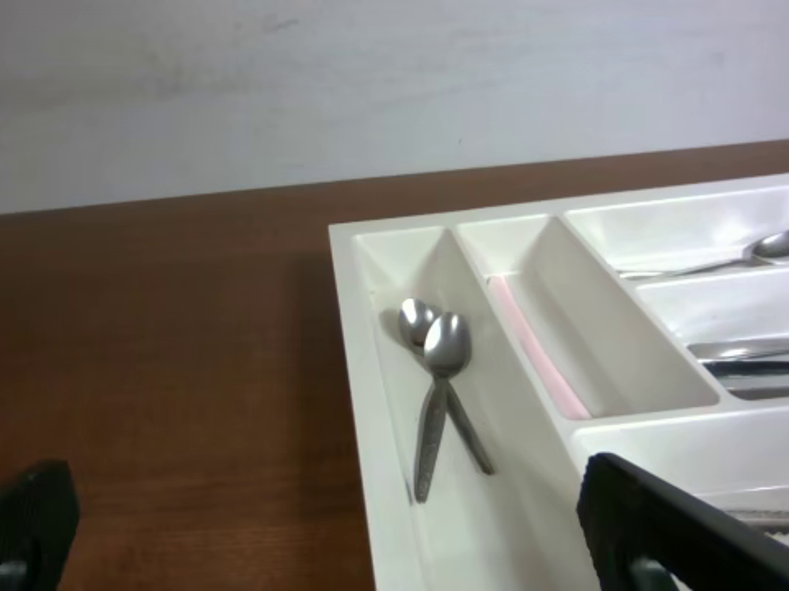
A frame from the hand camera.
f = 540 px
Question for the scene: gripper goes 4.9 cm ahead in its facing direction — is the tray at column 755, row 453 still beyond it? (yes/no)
yes

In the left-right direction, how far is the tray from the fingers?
right: 19.9 cm

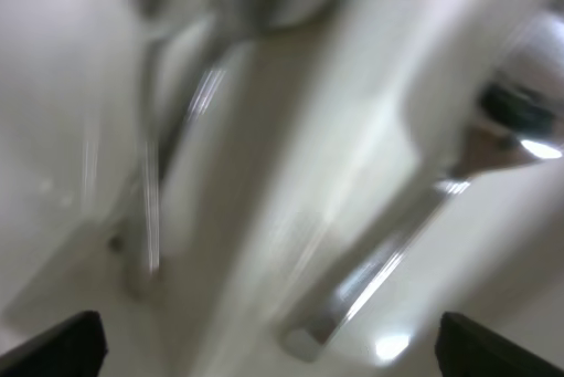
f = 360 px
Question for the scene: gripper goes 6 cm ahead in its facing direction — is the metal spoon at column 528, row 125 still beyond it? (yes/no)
no

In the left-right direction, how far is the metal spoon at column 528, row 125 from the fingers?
right: 7.3 cm

